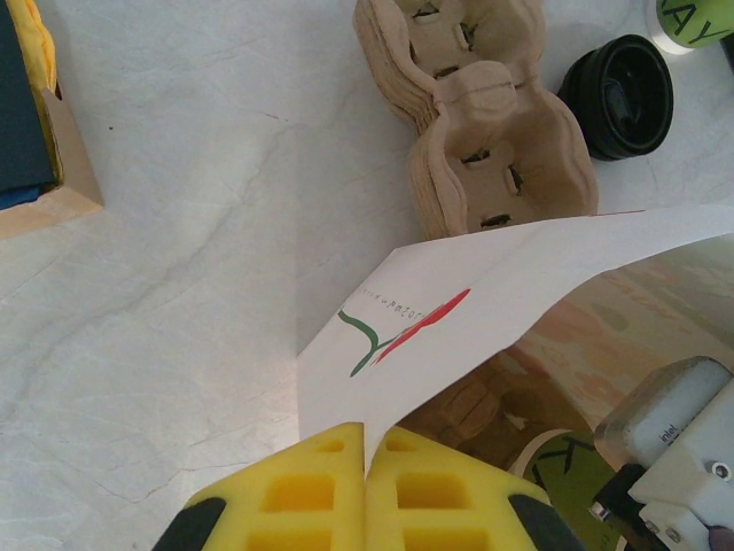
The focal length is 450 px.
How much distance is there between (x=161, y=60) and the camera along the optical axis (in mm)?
321

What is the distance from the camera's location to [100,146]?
0.31 m

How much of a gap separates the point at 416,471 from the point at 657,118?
403 mm

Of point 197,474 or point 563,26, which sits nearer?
point 197,474

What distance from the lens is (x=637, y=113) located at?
1.193 feet

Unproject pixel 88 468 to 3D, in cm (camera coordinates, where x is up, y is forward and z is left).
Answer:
(-12.7, 29.6, 18.0)

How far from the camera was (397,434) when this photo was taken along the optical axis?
0.271 ft

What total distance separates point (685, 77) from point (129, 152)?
1.566 feet

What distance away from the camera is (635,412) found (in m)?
0.13

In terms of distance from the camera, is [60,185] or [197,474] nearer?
[60,185]

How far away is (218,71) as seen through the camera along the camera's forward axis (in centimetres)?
32.8

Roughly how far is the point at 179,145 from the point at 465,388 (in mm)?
262

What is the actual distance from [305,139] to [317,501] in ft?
0.99

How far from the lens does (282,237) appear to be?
329 mm

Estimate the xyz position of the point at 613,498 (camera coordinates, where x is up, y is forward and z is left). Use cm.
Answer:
(-6.3, 12.7, -7.2)

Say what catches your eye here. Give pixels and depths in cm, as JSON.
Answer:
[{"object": "green cup", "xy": [575, 482], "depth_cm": 21.9}, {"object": "loose black lid", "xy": [626, 92], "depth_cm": 36.0}, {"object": "box", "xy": [76, 184], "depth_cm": 26.9}]

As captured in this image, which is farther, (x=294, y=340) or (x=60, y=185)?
(x=294, y=340)

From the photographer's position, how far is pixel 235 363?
31.8cm
